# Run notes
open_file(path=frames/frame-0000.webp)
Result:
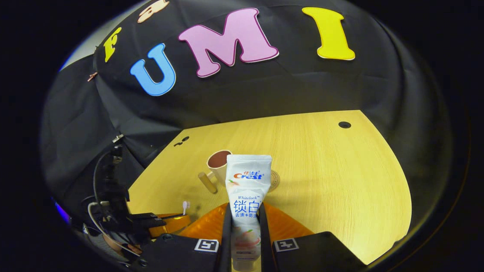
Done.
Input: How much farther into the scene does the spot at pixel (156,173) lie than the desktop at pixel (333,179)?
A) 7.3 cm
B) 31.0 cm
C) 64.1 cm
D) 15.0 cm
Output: B
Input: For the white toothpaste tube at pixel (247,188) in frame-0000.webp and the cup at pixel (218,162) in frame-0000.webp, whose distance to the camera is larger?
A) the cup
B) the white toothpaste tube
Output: A
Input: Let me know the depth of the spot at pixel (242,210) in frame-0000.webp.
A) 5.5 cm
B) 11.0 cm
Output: B
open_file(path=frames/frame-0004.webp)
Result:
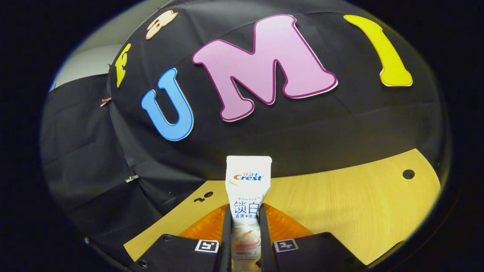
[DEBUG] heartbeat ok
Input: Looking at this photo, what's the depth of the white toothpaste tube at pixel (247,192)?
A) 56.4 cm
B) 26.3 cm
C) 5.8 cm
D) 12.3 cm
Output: D
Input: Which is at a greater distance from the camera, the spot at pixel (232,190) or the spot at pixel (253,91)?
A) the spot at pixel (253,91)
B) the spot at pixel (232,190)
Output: A
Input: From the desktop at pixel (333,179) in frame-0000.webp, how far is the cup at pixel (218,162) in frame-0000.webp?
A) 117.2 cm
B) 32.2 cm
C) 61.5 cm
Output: B
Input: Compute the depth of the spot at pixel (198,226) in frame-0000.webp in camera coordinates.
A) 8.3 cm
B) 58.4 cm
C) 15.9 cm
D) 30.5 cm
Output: A
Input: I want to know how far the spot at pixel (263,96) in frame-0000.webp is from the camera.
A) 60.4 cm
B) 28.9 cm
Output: A
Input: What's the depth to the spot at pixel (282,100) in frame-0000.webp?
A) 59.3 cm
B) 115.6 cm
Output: A
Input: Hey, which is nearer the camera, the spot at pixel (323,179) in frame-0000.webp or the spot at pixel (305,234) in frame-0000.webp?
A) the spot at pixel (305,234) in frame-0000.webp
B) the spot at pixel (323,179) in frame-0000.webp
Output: A
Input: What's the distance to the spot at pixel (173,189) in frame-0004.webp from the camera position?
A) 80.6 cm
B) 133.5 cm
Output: A
